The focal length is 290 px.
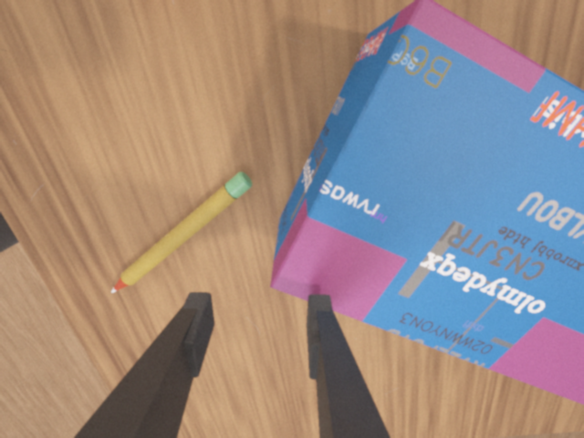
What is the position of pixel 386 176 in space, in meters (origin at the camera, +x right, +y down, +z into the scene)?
(0.030, -0.014, 0.094)

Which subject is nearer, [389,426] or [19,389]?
[389,426]

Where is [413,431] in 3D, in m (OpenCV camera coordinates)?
(0.105, 0.183, 0.254)

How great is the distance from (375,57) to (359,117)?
0.091 feet

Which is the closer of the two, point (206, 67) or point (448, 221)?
point (448, 221)

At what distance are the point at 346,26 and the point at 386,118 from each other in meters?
0.073

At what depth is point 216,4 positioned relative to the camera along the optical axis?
0.129 metres

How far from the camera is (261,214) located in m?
0.171

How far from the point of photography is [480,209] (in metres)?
0.098

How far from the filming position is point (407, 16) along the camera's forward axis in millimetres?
80

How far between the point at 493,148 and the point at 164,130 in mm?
144

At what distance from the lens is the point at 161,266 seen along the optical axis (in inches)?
7.37

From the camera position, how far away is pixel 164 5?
0.130 metres

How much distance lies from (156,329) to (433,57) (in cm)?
22.4

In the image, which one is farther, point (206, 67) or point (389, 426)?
point (389, 426)

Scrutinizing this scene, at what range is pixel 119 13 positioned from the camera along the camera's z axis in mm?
131

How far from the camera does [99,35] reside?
0.135 meters
